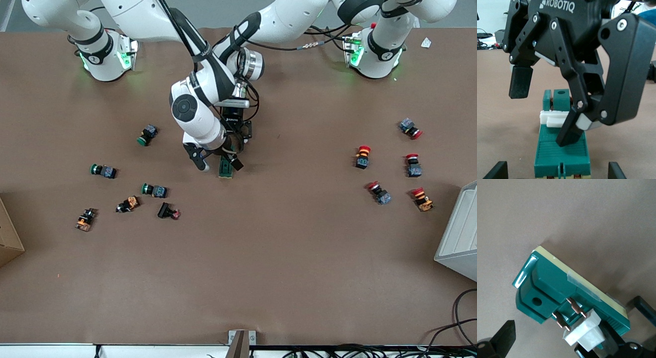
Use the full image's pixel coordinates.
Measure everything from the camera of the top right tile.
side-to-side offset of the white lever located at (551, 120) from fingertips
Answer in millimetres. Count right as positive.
-4
